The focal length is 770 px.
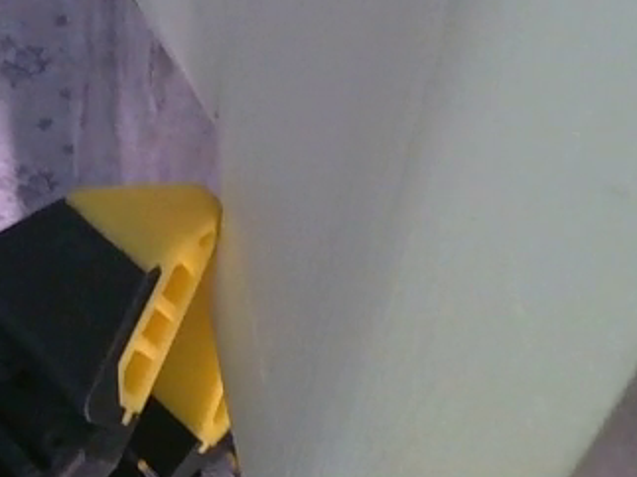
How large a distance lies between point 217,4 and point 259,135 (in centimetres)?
5.2

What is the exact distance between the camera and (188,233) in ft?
0.665

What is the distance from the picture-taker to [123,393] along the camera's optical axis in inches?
7.44

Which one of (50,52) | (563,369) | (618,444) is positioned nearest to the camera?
(563,369)

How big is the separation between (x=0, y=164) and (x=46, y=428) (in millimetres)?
489

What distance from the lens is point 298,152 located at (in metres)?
0.151

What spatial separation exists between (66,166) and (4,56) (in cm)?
11.4

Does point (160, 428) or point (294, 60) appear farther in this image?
point (160, 428)

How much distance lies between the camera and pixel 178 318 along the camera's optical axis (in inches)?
8.04

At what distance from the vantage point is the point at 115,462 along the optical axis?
193 mm

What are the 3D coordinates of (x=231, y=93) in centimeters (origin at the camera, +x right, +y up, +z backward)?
(-2.2, 3.7, -20.0)

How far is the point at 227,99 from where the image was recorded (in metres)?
0.205

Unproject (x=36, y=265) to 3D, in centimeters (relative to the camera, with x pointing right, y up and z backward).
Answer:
(-7.1, -0.7, -19.6)

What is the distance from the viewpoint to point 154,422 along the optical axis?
241mm

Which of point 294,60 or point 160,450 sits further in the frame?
point 160,450

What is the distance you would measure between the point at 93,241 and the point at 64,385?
3.7cm

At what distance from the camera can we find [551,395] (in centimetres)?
6.7
